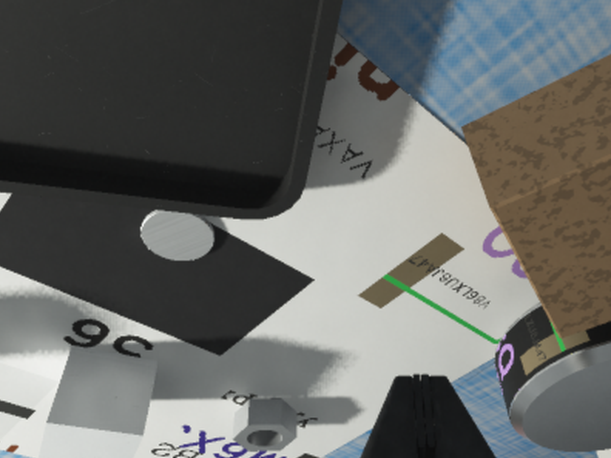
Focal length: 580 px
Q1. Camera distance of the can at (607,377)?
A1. The can at (607,377) is at a depth of 20 cm.

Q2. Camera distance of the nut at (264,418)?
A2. The nut at (264,418) is at a depth of 26 cm.

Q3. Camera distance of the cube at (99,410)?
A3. The cube at (99,410) is at a depth of 23 cm.

